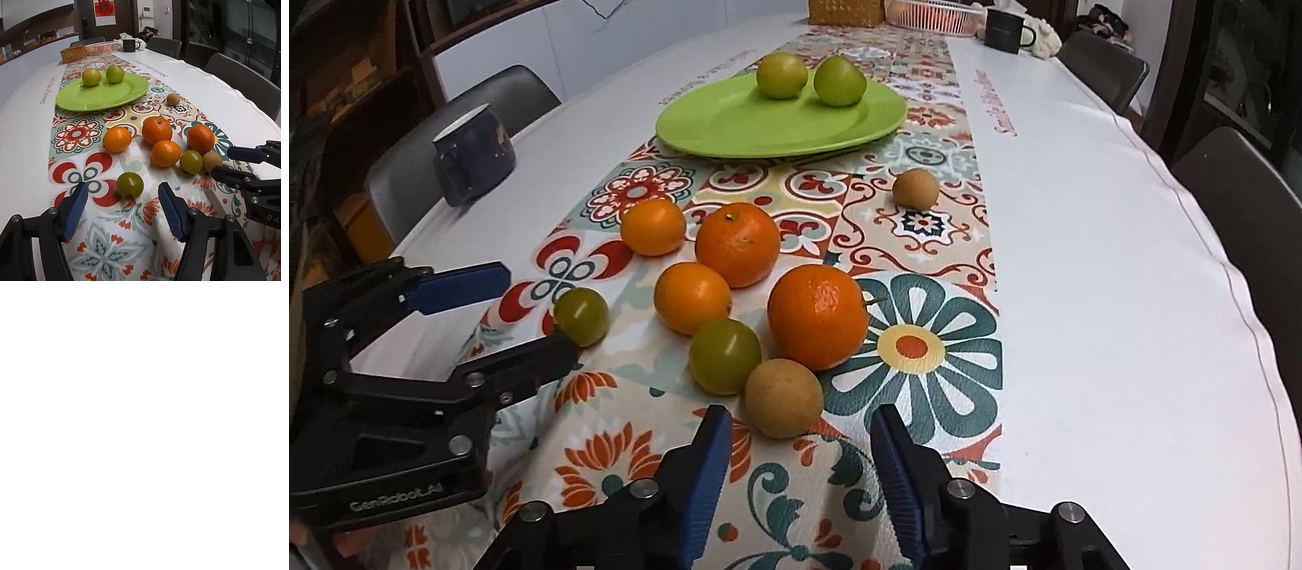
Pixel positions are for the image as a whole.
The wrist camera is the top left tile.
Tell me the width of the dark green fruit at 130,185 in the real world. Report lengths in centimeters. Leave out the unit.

2.8

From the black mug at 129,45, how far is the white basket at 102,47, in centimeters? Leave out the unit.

17.6

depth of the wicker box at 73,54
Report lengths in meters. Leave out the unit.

0.671

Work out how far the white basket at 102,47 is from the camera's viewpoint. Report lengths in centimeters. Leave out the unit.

71.1

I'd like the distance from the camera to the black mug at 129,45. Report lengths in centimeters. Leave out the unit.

70.9

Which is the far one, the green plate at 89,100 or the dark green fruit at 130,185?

green plate

